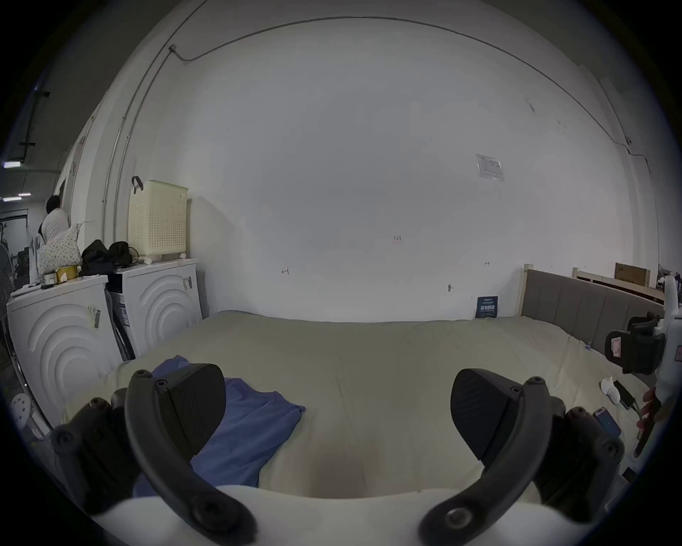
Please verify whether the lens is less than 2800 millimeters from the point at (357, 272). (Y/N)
Y

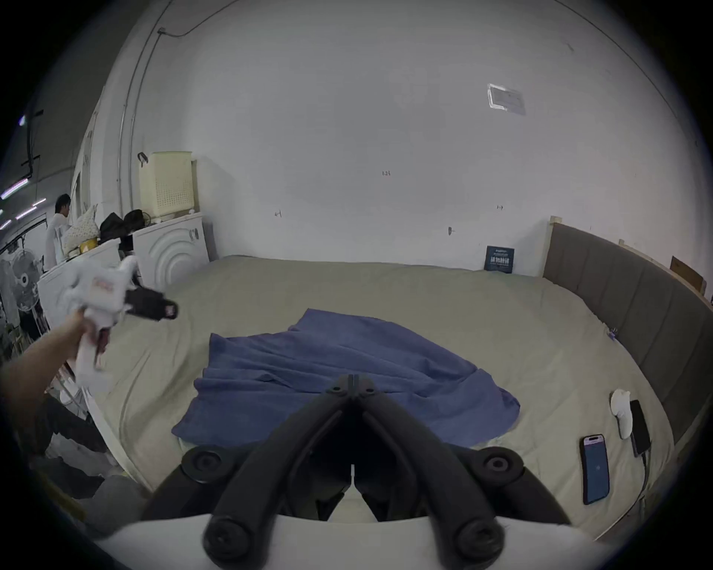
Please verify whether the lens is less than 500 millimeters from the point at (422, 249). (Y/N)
N

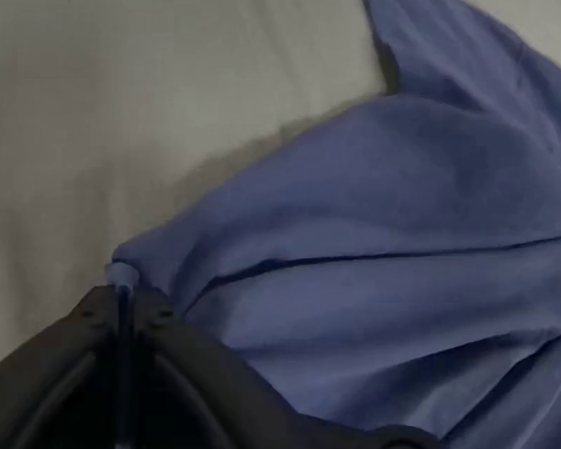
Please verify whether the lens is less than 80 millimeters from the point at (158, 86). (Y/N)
N

